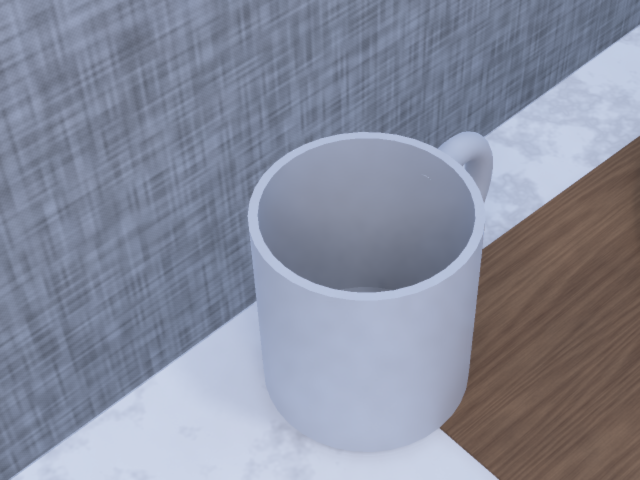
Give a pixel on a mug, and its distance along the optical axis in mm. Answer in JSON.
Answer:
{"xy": [371, 243], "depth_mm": 406}

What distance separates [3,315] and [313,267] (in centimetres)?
26.5

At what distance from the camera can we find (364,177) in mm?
383

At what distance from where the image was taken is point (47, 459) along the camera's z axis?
1.253ft

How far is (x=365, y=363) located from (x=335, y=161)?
7.1 cm

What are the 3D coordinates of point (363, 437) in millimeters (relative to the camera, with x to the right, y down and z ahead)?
(14, 64, 373)

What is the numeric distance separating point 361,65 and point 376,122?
5.8 centimetres

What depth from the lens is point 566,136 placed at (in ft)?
1.59

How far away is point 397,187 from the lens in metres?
0.38

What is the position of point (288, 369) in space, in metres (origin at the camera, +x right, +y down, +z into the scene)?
(-0.010, 0.041, 0.363)

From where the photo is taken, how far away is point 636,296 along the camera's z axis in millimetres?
422

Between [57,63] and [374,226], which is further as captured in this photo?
[57,63]

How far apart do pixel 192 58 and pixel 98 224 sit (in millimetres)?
104

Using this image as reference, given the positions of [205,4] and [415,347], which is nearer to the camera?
[415,347]

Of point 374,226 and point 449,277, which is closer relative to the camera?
point 449,277

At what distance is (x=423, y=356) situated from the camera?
348 millimetres

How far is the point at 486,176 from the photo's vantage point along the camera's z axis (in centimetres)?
40.5

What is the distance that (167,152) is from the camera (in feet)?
2.09
